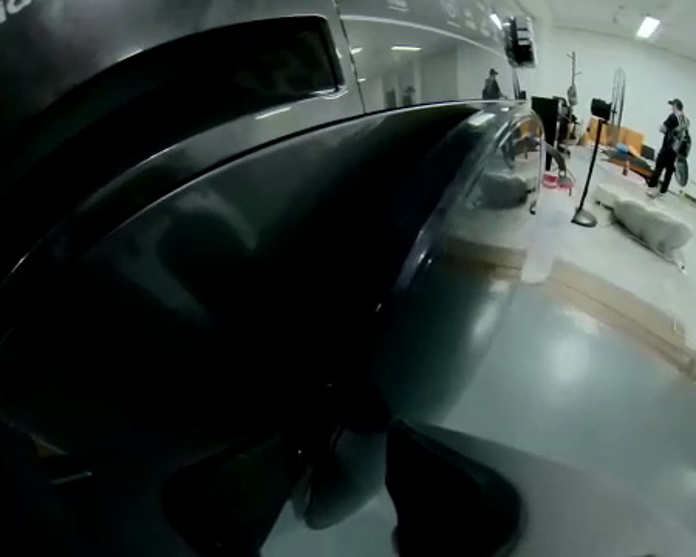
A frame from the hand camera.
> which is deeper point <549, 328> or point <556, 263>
point <556, 263>
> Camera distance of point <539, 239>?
867 millimetres
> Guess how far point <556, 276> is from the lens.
1017 millimetres
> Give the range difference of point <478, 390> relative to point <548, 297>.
-263 millimetres
